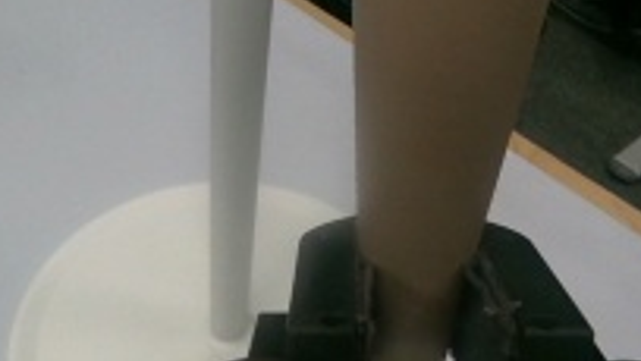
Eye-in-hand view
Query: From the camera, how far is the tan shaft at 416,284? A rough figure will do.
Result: 9cm.
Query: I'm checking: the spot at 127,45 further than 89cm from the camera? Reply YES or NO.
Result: NO.
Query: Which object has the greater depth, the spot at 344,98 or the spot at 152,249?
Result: The spot at 344,98.
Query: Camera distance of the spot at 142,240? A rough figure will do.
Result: 38cm.
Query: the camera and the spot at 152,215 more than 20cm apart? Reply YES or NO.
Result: YES.
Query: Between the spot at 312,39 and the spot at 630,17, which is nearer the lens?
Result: The spot at 312,39.
